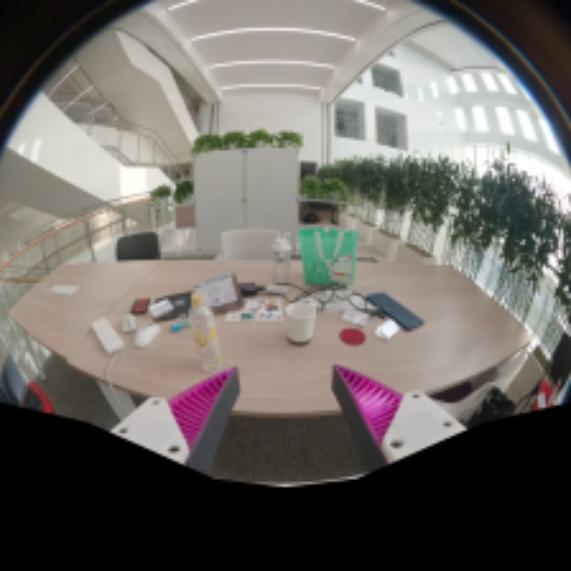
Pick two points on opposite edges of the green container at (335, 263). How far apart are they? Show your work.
Real size ≈ 24.4 cm
Opposite edges: (302, 256), (355, 256)
Apparent size = 355 - 302 = 53 px
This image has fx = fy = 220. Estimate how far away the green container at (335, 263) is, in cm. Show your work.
Depth = focal length · real size / apparent size = 220 · 24.4 / 53 = 101.3 cm
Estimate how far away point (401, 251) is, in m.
3.226
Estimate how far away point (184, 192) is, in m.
3.174
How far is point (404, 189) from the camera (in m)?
3.116
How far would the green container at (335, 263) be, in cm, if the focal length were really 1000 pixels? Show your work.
Depth = focal length · real size / apparent size = 1000 · 24.4 / 53 = 460.4 cm
